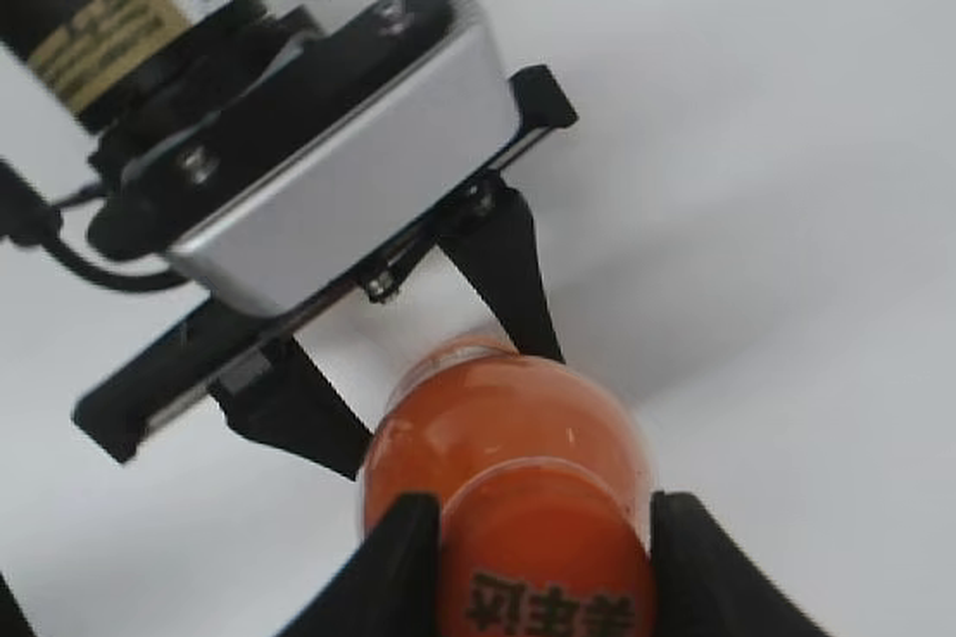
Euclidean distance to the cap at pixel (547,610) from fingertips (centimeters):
1.8
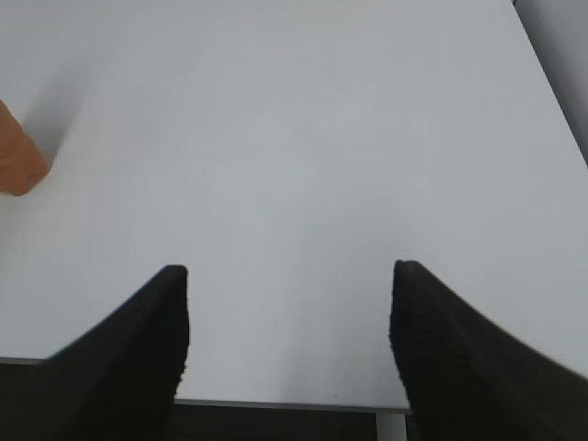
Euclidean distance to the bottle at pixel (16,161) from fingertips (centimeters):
40.8
